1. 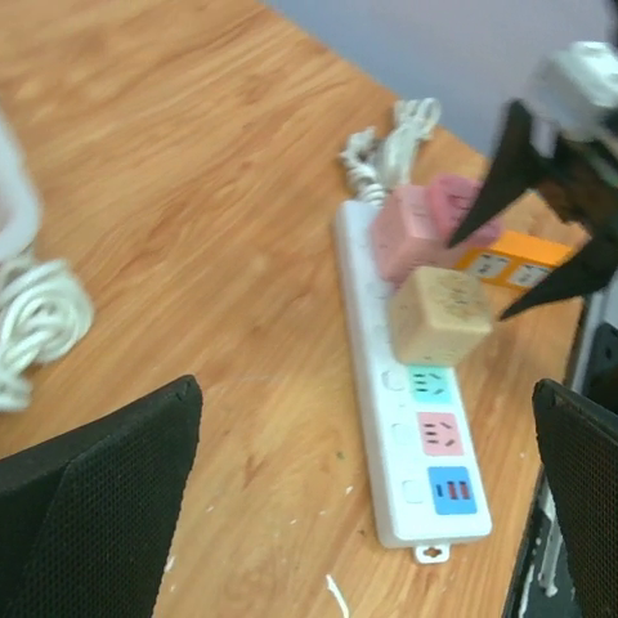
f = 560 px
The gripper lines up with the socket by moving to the right.
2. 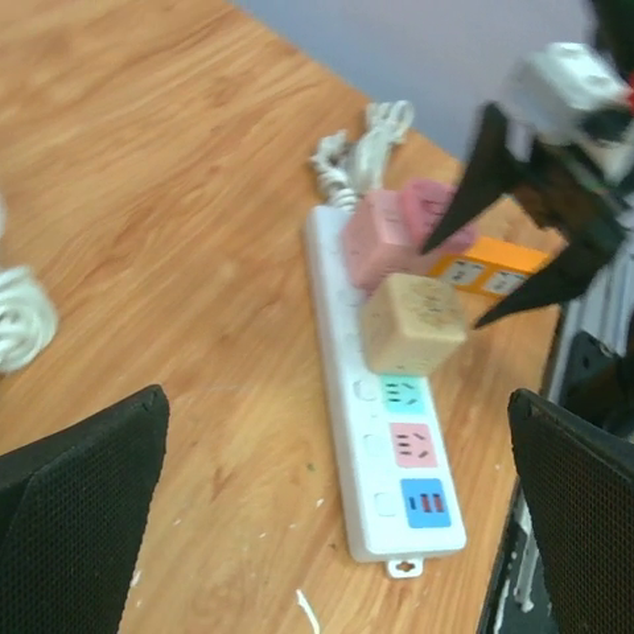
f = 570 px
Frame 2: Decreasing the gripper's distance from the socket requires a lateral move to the right.
